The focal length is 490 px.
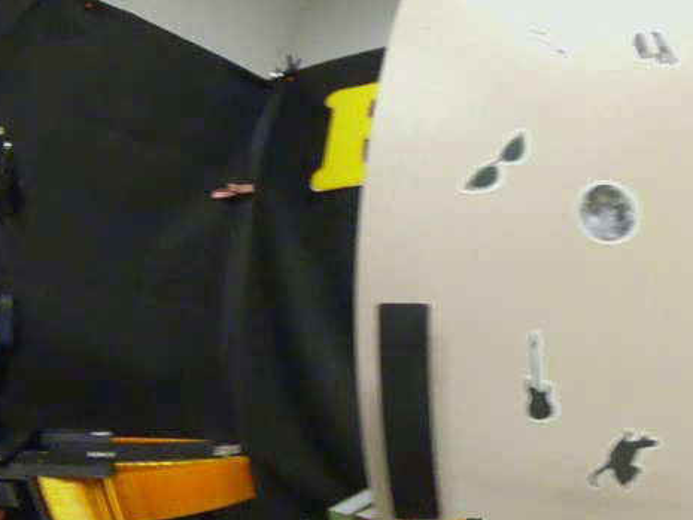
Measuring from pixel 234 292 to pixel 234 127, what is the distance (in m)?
0.491

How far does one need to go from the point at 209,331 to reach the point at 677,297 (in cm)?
100.8

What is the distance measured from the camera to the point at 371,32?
1.469 meters

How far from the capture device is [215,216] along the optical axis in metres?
1.163

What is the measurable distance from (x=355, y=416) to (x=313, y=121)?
756mm

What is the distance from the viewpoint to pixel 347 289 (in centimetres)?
95.3

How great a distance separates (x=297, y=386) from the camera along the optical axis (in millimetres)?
983

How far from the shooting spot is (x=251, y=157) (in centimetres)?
124.3

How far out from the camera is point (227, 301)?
44.29 inches

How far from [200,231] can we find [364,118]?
47.7cm

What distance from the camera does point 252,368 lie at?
1.058 meters

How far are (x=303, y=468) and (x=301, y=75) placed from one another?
3.529 feet

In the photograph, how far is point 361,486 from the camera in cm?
85.9

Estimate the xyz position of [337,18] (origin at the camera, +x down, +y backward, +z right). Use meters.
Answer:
(-0.964, -1.571, -0.146)

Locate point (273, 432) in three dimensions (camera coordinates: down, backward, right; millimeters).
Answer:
(404, -999, -191)

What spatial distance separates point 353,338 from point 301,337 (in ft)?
0.437

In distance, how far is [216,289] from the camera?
1120mm

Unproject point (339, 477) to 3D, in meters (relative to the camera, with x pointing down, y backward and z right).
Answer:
(0.479, -0.891, -0.054)
